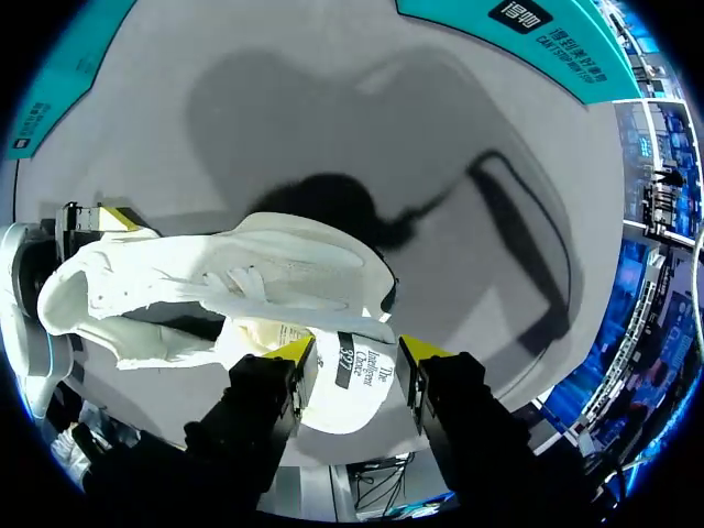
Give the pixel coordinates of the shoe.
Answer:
[198, 276]

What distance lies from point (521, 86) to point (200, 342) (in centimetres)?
44.7

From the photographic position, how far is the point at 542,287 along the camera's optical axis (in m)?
0.24

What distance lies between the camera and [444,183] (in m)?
0.18

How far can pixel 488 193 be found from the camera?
0.19 meters

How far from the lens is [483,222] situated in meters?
0.20

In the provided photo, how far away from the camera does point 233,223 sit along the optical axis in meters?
0.17

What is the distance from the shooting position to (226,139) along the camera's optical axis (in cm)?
15.0

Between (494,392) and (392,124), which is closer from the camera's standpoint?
(392,124)

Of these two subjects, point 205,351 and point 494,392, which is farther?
point 494,392

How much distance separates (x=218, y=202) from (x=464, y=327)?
268mm

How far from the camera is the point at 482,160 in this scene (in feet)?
0.61

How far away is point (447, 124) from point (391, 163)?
0.07 metres

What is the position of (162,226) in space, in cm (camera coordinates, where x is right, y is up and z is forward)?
(-17.5, 2.5, 15.5)

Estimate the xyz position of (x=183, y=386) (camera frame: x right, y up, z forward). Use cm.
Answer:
(-21.7, -16.7, 19.4)

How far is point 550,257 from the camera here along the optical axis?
22.9cm

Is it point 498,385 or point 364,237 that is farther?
point 498,385

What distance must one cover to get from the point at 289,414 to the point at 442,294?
18.0cm
